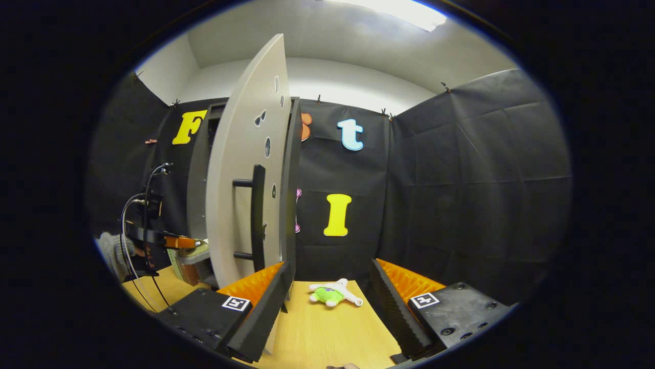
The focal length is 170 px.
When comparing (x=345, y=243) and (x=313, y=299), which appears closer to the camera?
(x=313, y=299)

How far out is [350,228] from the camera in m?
1.060

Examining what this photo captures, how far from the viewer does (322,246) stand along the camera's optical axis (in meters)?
1.009

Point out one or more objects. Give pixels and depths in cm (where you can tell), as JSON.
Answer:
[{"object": "door", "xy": [240, 169], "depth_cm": 17.5}, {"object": "table", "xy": [317, 333]}, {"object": "grey sleeve", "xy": [112, 246]}]

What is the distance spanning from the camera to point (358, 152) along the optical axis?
3.652 ft

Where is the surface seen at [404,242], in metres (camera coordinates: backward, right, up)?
(-0.884, 0.464, -0.380)

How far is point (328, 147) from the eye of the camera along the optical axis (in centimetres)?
105.8

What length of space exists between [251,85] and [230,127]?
82mm

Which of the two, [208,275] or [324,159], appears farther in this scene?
[324,159]

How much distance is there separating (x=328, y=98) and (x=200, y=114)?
3.391 feet

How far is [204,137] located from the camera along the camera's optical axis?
0.487m

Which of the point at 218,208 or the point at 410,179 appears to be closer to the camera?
the point at 218,208

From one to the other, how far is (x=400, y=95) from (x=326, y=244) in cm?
184.5

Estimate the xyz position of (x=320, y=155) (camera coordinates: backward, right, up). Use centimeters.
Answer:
(-104.0, -5.4, 24.1)

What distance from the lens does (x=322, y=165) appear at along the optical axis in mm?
1040

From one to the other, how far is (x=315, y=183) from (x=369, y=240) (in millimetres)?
589

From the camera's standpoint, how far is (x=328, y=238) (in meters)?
1.023

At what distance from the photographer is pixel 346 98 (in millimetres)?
1163
